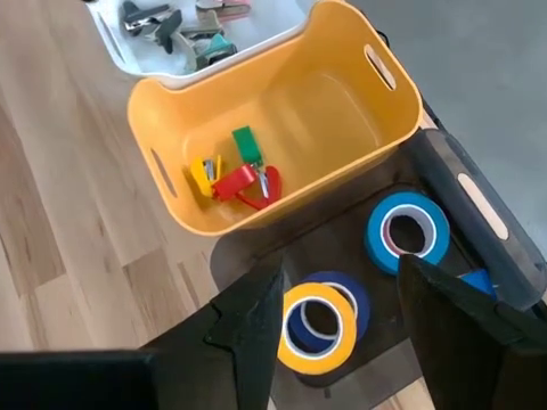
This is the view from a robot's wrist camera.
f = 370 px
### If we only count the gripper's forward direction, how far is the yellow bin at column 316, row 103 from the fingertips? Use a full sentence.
Along where the gripper points, the separation between its tips and the yellow bin at column 316, row 103 is 27.8 centimeters.

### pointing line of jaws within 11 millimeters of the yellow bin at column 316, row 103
no

